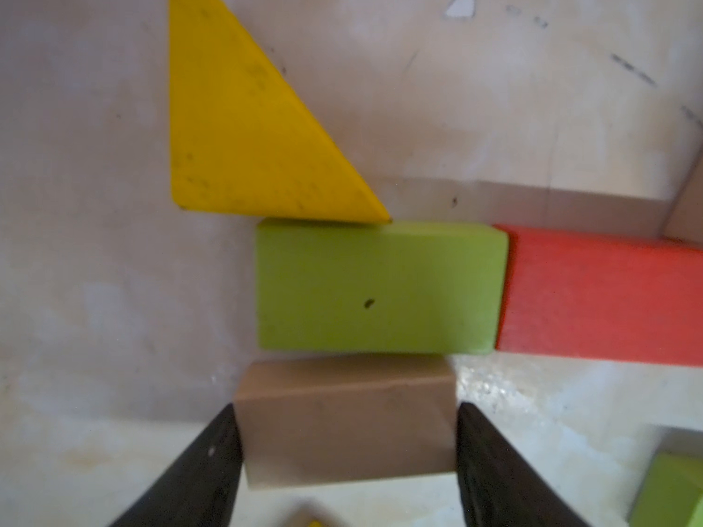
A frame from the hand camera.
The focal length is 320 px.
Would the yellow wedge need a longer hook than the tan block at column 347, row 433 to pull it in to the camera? no
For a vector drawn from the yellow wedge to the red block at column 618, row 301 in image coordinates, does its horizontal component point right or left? right
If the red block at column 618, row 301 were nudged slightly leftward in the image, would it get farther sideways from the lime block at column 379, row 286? no
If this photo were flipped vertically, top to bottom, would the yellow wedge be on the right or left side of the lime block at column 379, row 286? left
